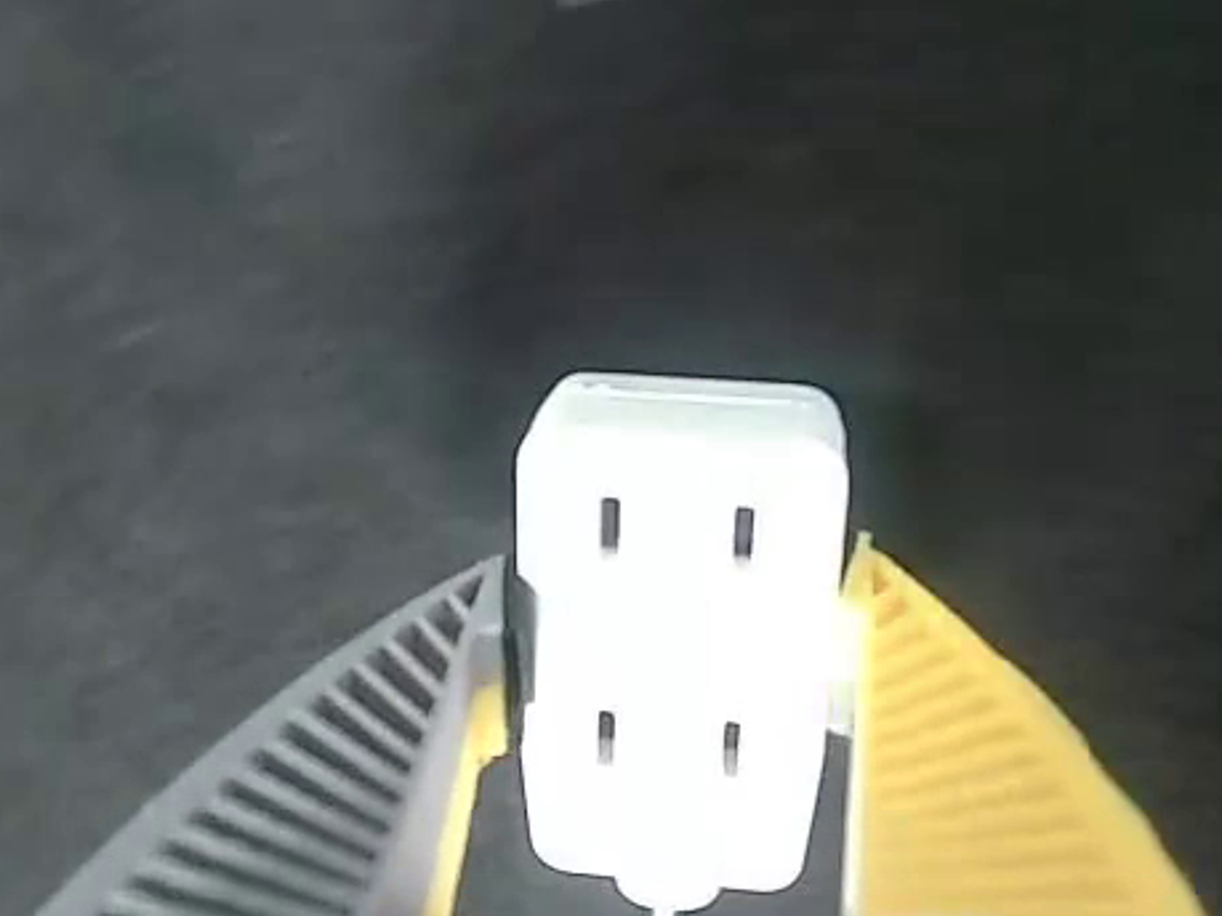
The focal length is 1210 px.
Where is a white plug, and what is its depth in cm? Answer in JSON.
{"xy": [682, 499], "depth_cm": 11.3}
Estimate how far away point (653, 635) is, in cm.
11.9
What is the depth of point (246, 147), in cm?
11.4
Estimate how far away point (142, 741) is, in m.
0.14
